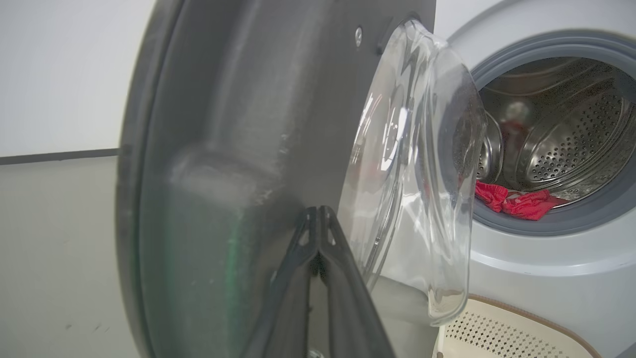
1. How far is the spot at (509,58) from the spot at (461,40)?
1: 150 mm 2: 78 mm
2
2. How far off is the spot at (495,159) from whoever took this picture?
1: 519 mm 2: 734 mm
2
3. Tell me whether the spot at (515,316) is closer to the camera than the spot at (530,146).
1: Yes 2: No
1
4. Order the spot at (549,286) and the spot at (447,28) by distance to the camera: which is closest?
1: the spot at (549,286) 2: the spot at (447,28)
2
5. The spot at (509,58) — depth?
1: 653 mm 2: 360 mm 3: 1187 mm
2
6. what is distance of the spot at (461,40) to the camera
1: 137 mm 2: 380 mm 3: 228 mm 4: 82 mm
2
